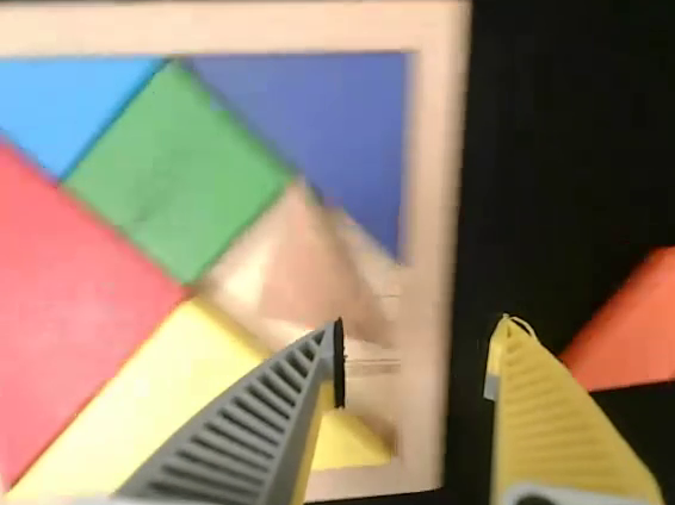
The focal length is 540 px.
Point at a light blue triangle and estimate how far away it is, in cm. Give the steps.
Location: (60, 97)
Edges: (81, 57), (81, 154)
Size in the image = 154 - 57 = 97 px
Actual size: about 2.1 cm
Depth = focal length * actual size / size in the image = 540 * 2.1 / 97 = 11.7 cm
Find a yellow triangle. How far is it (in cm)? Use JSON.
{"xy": [179, 387], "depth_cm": 13.8}
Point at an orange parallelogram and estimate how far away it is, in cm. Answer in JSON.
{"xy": [663, 311], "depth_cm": 14.4}
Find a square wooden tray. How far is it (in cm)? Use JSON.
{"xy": [435, 156], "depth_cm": 12.8}
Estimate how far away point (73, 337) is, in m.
0.133
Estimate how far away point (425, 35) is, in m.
0.120
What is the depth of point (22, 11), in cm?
11.3
